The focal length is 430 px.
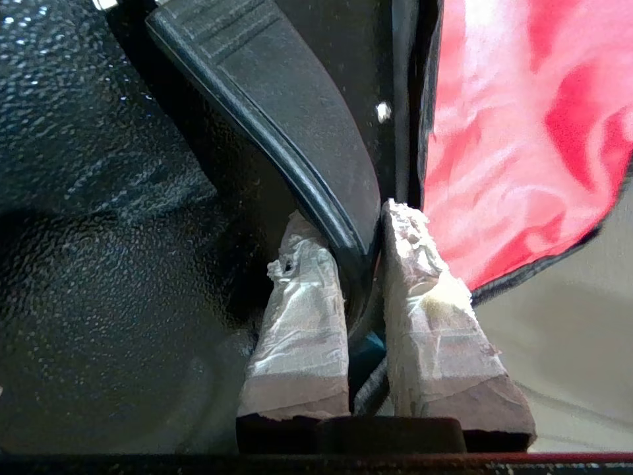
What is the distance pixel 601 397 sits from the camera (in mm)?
448

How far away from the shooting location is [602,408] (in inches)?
17.92

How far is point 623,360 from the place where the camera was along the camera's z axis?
401mm

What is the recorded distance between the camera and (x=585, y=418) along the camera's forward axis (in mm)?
482

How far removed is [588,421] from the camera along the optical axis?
0.48 m

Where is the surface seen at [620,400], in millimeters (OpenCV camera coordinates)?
(314, 169, 431)

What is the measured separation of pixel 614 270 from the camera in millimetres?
356

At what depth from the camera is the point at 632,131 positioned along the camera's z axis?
276mm

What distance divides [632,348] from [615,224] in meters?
0.14

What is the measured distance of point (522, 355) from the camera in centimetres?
49.5

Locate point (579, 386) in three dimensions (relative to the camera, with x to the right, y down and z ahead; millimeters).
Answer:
(290, 164, 462)

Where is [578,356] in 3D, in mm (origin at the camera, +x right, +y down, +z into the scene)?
(273, 124, 437)

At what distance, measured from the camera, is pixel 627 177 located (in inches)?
11.97
